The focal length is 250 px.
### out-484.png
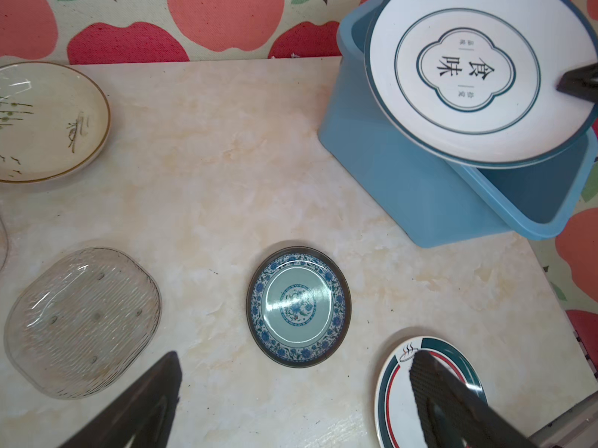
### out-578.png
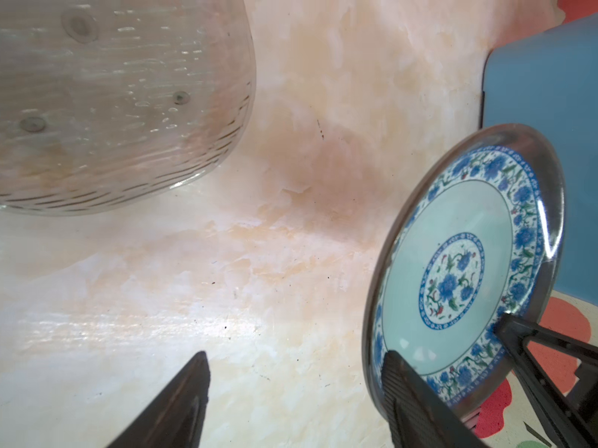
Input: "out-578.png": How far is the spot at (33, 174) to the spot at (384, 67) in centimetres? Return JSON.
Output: {"value_cm": 25}
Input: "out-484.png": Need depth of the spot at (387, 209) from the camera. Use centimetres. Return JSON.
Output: {"value_cm": 43}
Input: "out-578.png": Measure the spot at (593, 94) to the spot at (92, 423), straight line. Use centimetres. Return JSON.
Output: {"value_cm": 48}
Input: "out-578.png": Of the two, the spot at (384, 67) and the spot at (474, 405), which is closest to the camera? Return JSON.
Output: {"value": "spot at (474, 405)"}
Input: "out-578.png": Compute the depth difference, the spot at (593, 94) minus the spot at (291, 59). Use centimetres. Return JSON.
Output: {"value_cm": 8}
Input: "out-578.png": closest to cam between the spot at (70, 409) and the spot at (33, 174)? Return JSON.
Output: {"value": "spot at (33, 174)"}
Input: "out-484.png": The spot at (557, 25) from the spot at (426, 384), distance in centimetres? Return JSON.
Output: {"value_cm": 33}
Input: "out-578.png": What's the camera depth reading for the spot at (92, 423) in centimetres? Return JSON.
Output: {"value_cm": 14}
